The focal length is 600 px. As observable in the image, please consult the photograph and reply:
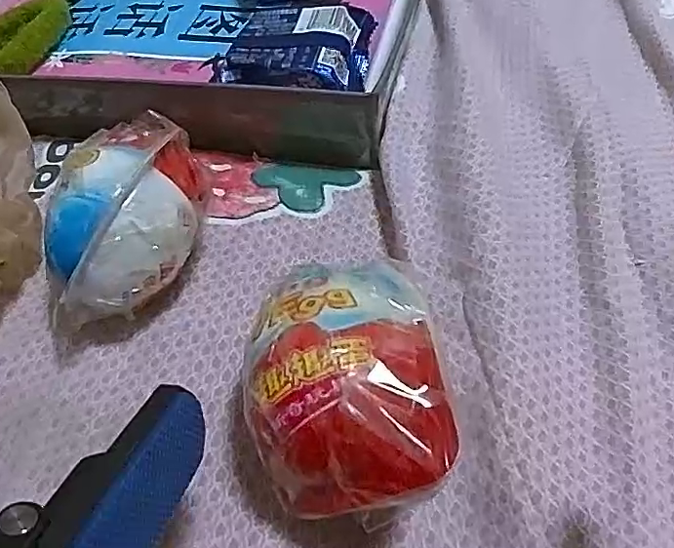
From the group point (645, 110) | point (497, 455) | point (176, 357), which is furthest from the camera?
point (645, 110)

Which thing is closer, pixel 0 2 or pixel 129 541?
pixel 129 541

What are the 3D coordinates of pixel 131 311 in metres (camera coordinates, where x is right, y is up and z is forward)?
(-0.064, -0.012, 0.178)

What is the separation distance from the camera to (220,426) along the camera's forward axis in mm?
167

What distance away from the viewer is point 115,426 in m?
0.167

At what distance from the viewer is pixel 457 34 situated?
282 millimetres

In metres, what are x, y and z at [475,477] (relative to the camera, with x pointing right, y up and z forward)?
(0.035, -0.055, 0.152)

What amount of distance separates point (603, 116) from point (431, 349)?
16.9cm

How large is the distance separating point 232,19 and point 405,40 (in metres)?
0.107

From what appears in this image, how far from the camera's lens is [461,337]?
18.1 cm

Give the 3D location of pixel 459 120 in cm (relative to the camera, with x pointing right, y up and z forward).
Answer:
(5.1, 6.5, 24.4)

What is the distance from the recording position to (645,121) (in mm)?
241

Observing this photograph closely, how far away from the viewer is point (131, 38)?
0.306 metres

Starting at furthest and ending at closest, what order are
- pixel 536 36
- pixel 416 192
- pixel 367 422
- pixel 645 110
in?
pixel 536 36 > pixel 645 110 > pixel 416 192 > pixel 367 422

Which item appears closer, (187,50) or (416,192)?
(416,192)

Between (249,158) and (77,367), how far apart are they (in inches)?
4.60

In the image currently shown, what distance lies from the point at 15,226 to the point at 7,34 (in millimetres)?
205

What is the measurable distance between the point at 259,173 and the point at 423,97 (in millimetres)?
81

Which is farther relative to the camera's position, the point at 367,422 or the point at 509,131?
the point at 509,131

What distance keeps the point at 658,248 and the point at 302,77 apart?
158mm

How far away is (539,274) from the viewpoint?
0.194 meters

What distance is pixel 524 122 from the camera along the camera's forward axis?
24.3cm

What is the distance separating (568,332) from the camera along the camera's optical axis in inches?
7.04
